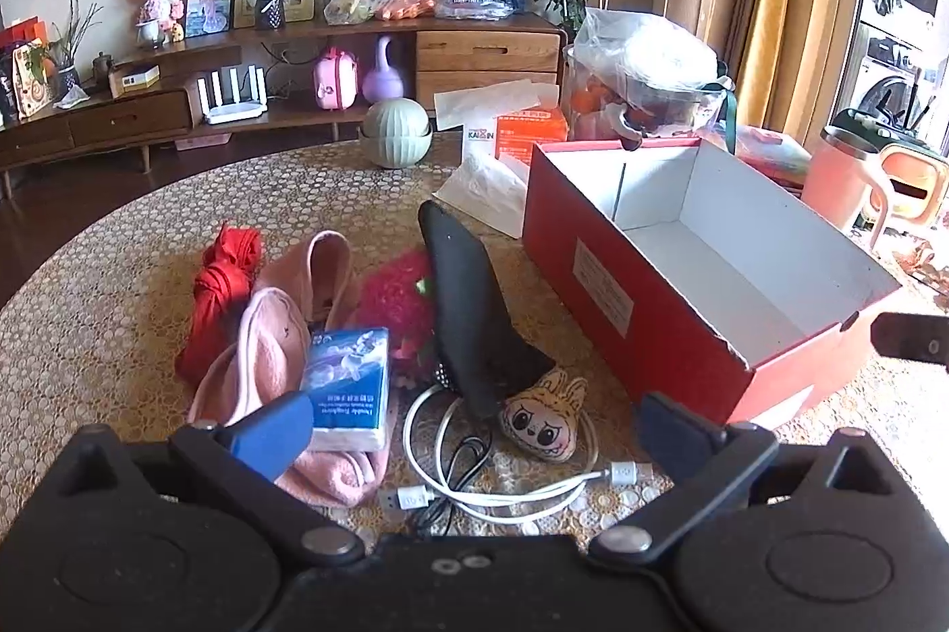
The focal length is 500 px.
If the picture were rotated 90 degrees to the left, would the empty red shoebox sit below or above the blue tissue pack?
above

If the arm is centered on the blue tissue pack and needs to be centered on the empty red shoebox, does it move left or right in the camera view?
right

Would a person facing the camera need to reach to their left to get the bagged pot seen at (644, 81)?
yes

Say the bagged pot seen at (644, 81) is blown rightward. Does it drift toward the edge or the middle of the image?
the edge

